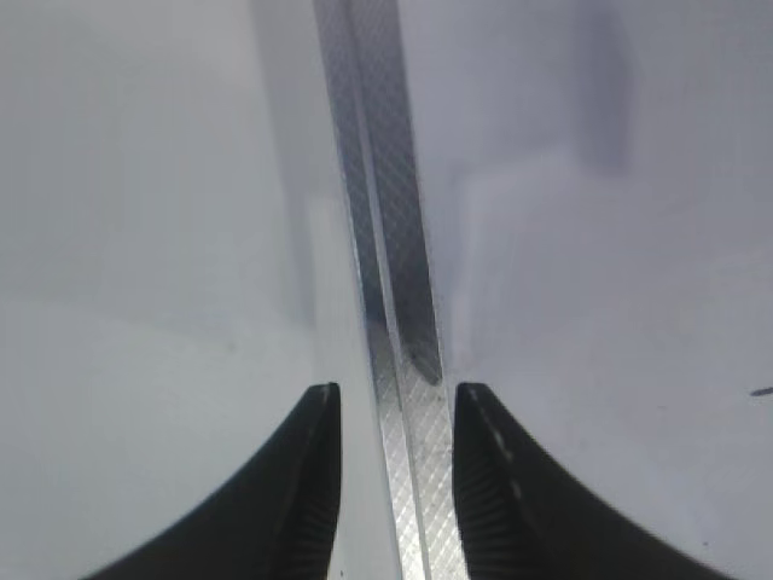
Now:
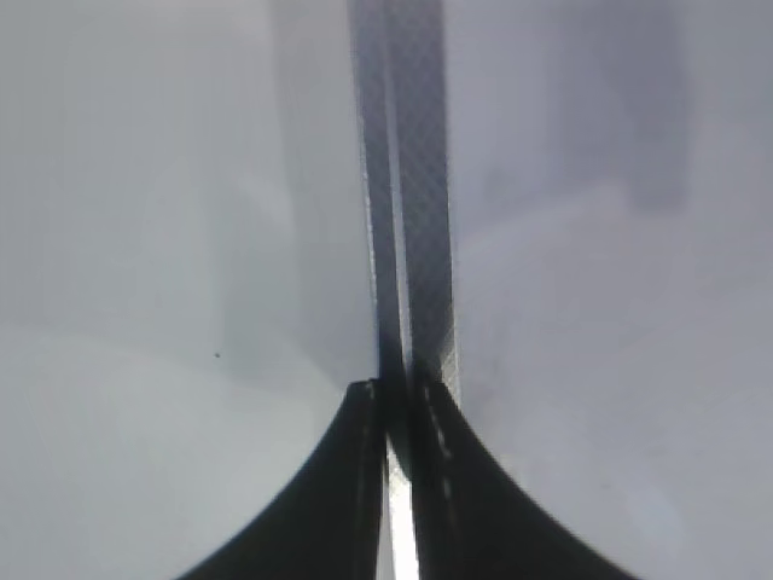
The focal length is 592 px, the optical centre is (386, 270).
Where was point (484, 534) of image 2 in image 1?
on the gripper
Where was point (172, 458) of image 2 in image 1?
[198, 434]
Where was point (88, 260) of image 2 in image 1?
[123, 265]
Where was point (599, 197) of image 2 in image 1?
[548, 187]
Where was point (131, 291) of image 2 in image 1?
[159, 290]
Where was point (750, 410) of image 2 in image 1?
[700, 366]
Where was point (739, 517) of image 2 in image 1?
[702, 466]
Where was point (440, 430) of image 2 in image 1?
on the gripper
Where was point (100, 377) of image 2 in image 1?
[136, 365]
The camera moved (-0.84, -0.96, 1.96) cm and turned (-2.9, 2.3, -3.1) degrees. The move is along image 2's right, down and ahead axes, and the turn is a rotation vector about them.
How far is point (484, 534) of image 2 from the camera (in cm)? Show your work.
Match in image 1: it moves with the camera, so can't triangulate
Depth ~ 6.9 cm
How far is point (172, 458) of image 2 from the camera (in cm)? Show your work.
Match in image 1: (198, 434)
Lens distortion: small
Without the rotation = (198, 434) rotated by (2.9, -2.3, 3.1) degrees = (166, 393)
Shift in y = 393 - 458 = -65 px
Pixels from centre = 393 - 270 = 123 px
Depth = (focal length * move down - pixels from centre * move ahead) / shift = (592 * (-0.96) - 123 * 1.96) / (-65) = (-568.32 - 241.08) / (-65) = -809.4 / (-65) = 12.5 cm
